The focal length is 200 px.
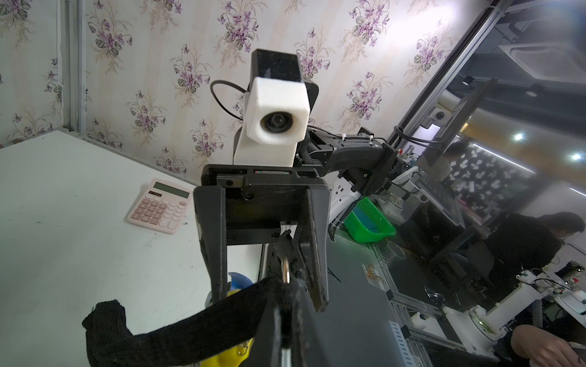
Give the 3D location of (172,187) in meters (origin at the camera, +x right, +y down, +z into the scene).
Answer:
(-0.357, 0.019, 0.628)

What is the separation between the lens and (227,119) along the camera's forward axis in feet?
2.389

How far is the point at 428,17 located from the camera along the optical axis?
1.947 feet

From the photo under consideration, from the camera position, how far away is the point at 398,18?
0.599 meters

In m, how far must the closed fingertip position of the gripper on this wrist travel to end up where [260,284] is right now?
0.015

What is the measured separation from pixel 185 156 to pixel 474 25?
3.314ft

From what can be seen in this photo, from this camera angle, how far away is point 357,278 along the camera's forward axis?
0.765 meters

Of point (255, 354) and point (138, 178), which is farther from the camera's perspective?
point (138, 178)

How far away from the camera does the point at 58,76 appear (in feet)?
1.992

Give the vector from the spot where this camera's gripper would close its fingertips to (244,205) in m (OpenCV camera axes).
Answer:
(-0.035, -0.032, 0.067)

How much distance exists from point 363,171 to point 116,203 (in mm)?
630

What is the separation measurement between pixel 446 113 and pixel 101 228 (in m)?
1.009

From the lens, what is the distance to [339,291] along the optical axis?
673 millimetres

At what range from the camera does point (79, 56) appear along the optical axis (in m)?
0.613

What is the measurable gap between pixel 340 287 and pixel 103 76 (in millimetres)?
997

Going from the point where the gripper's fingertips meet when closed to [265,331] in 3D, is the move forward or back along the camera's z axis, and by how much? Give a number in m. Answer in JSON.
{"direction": "back", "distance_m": 0.027}

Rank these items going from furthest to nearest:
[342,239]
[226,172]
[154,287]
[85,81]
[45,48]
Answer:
[342,239]
[85,81]
[45,48]
[154,287]
[226,172]

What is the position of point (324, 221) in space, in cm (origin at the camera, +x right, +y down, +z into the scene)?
(2.6, 2.8, 15.4)

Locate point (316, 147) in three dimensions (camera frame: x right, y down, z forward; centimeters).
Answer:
(3.8, -4.5, 29.2)

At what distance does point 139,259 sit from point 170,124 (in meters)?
0.451

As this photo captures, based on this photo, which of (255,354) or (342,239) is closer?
(255,354)

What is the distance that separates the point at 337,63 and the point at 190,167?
635 mm

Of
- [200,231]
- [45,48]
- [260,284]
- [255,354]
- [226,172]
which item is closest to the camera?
[255,354]

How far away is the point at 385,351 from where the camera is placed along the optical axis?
58.6 cm

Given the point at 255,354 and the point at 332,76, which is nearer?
the point at 255,354

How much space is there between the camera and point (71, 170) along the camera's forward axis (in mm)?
550

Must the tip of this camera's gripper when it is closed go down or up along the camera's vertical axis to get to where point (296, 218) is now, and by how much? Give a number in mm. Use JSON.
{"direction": "up", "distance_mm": 20}
